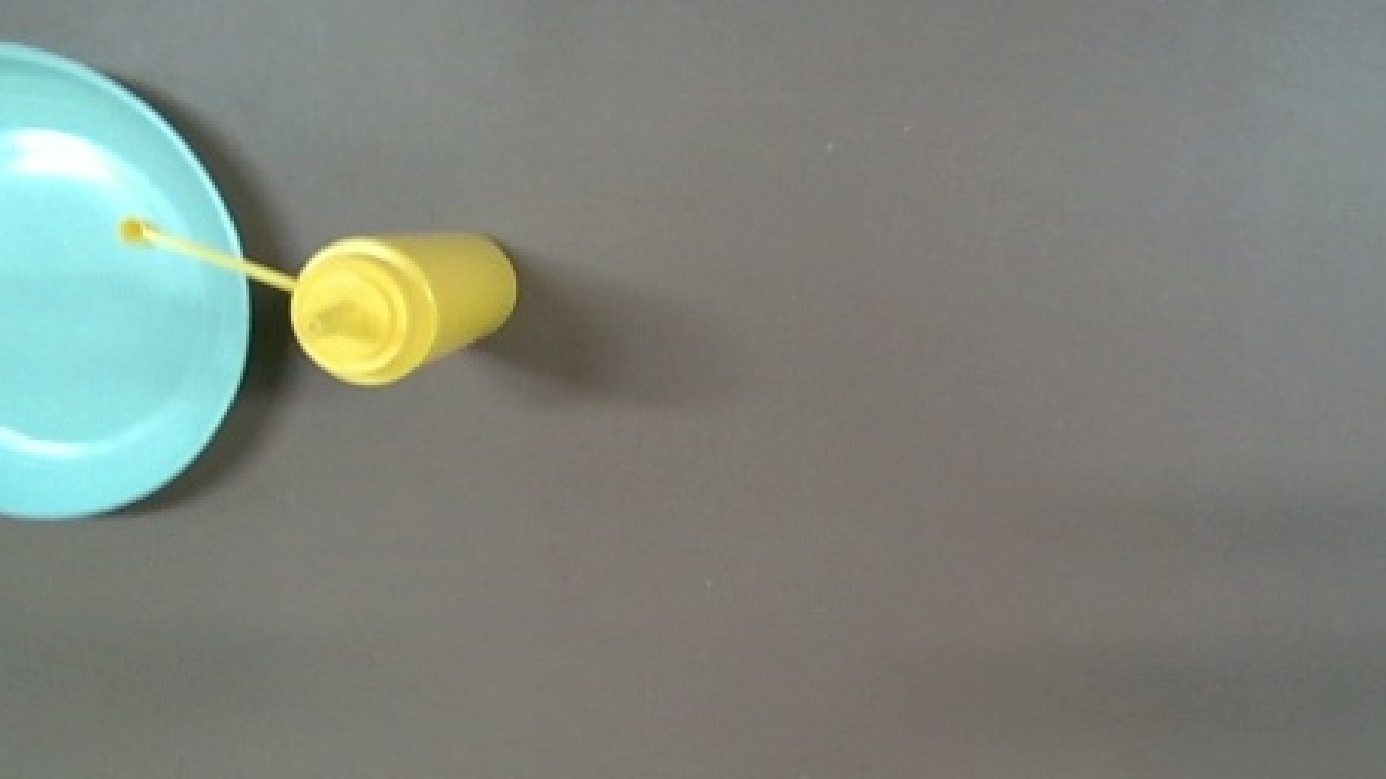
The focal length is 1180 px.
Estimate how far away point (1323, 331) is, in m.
0.53
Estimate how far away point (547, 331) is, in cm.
52.3
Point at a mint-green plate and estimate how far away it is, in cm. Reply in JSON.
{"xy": [34, 365], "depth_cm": 51.9}
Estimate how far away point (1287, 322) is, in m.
0.52
